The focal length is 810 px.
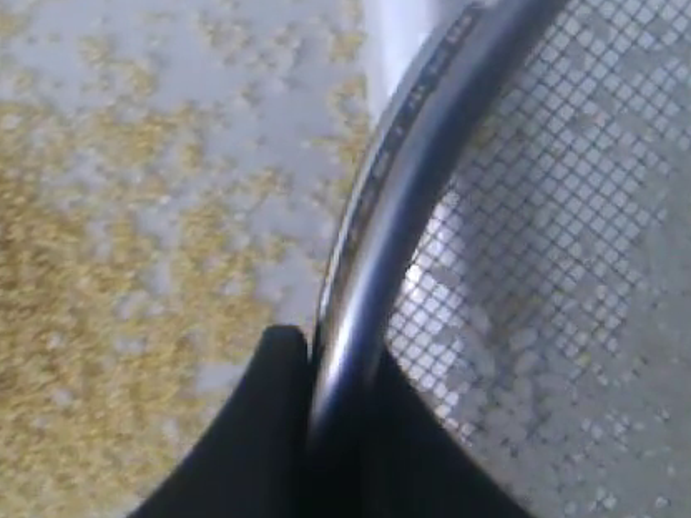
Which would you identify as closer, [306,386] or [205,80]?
[306,386]

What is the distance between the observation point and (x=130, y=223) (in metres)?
0.164

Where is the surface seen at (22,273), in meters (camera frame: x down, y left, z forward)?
(0.003, 0.063, 0.160)

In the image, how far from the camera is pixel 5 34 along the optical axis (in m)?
0.151

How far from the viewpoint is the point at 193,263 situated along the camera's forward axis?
169mm

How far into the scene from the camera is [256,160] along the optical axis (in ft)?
0.554

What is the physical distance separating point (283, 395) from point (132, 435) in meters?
0.089

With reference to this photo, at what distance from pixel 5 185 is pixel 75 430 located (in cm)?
5.2

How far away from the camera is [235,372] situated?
17.7cm

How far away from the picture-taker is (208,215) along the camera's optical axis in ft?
0.552

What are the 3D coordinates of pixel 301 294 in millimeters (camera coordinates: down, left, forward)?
(8, 9, 177)

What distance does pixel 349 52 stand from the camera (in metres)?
0.170

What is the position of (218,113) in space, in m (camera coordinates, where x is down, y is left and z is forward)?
(-0.030, 0.026, 0.165)

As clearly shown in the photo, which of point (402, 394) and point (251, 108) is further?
point (251, 108)

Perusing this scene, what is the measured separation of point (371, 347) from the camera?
0.296ft

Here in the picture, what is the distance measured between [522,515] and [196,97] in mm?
113

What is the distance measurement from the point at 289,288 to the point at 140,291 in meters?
0.031

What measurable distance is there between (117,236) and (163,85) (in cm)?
3.2

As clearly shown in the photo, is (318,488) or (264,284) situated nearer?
(318,488)

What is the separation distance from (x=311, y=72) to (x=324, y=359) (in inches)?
3.62

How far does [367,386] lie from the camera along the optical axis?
95 mm
